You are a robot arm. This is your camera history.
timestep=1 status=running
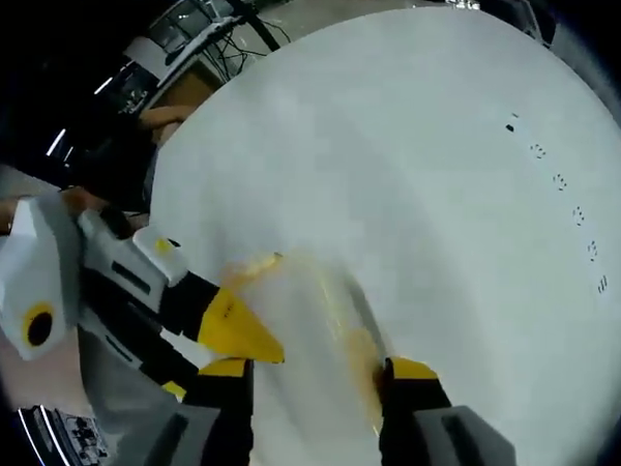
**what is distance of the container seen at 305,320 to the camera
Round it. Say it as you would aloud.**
Eighteen centimetres.

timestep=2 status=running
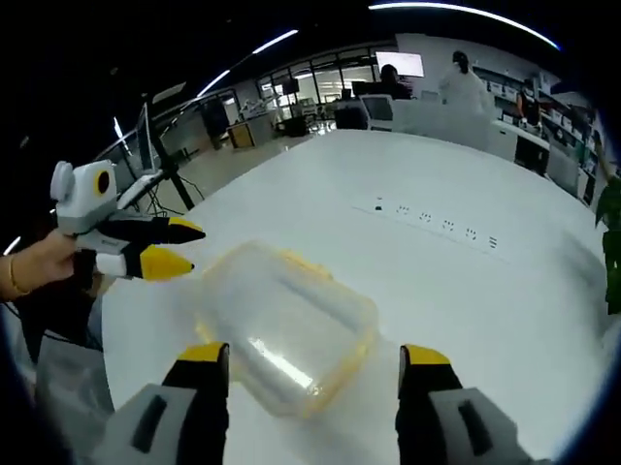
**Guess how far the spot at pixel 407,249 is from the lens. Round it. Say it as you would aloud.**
Twenty-six centimetres.

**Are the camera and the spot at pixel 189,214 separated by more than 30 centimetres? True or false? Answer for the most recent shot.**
True.

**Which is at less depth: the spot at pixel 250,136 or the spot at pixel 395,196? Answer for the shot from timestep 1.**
The spot at pixel 395,196.

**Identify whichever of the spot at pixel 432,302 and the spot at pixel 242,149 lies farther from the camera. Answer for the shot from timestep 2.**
The spot at pixel 242,149.

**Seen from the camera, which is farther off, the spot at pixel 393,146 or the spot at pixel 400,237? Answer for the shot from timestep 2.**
The spot at pixel 393,146.

